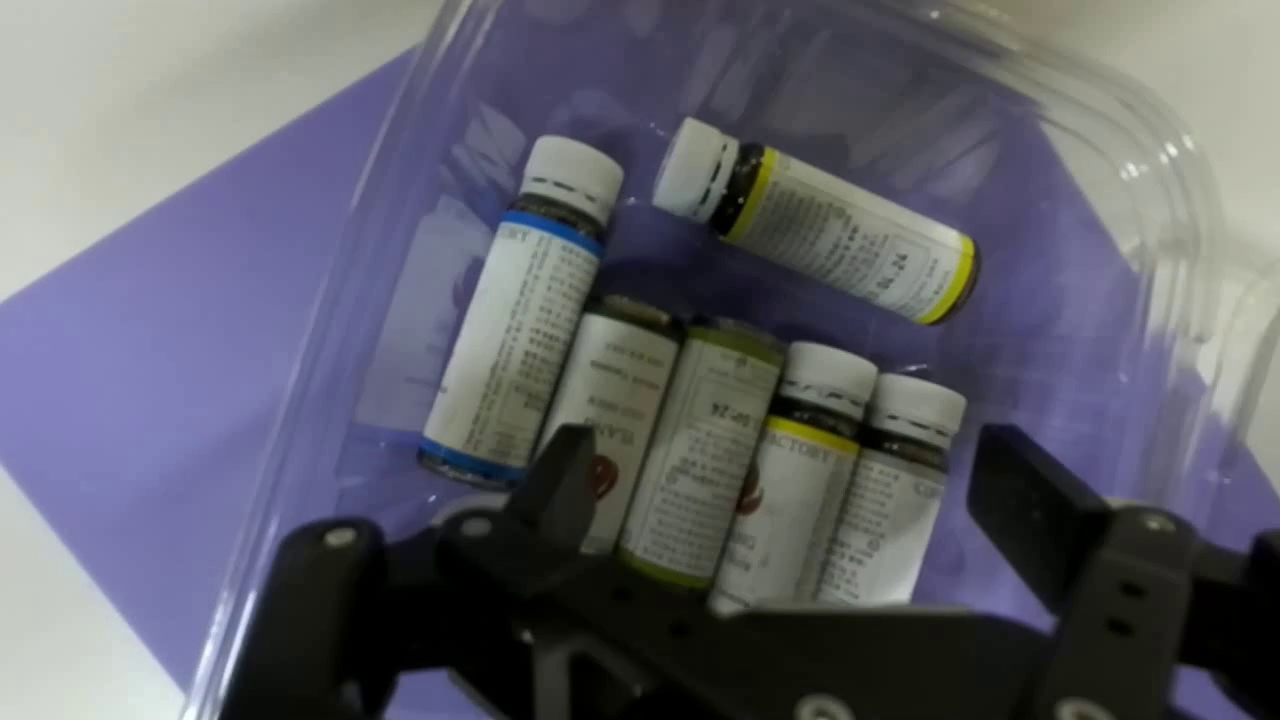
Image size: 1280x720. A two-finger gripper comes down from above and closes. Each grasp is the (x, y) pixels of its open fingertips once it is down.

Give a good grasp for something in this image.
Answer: [[770, 316], [835, 152]]

